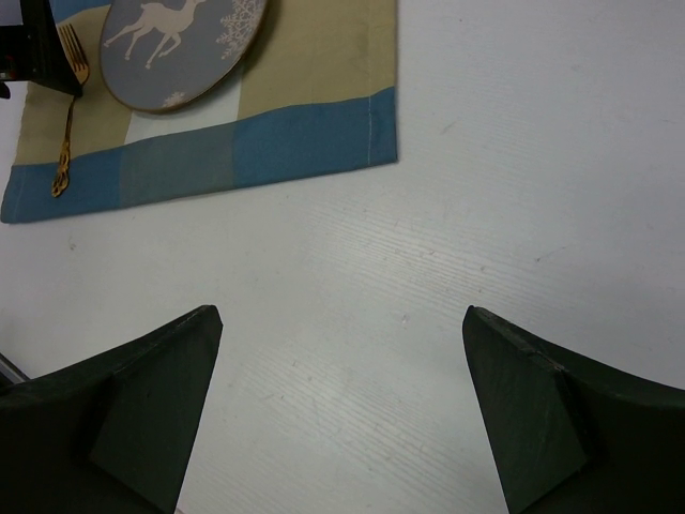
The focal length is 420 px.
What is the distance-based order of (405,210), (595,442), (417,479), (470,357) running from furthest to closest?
(405,210) → (417,479) → (470,357) → (595,442)

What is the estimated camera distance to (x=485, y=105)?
312mm

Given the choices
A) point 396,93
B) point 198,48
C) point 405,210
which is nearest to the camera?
point 405,210

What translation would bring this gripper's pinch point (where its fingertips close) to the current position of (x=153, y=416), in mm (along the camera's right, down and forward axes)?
(-44, 17, -50)

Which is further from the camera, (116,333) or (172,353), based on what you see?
(116,333)

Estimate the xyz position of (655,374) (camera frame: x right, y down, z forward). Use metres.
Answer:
(0.185, 0.069, 0.243)

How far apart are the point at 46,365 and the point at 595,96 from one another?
1.752 feet

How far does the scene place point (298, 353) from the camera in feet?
1.066

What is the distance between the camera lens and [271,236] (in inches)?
13.98

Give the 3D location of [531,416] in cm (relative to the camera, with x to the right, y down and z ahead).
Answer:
(4.3, 3.6, 9.3)

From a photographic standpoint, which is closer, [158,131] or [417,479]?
[417,479]

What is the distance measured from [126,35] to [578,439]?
54.6cm

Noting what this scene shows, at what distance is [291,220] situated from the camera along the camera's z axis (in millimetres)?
351

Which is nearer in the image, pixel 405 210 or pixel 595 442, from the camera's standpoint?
pixel 595 442

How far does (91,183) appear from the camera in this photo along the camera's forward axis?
0.442 meters

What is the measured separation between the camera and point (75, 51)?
0.498 m

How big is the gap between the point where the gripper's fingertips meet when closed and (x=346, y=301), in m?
0.172

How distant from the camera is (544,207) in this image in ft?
0.930

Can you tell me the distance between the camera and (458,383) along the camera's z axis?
0.919 ft

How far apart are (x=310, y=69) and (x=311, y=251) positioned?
0.534 ft

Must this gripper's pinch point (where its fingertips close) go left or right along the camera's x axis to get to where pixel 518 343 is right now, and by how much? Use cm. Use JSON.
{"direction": "right", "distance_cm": 4.4}

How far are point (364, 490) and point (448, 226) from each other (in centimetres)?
19.3

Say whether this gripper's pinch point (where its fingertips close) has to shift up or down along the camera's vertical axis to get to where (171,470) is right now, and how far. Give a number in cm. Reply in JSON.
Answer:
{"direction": "down", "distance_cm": 3.6}

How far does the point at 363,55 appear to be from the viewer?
35.4 cm

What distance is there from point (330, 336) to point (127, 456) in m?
0.235

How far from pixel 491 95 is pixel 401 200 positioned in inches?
4.02

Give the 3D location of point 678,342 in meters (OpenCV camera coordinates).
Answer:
(0.198, 0.051, 0.243)
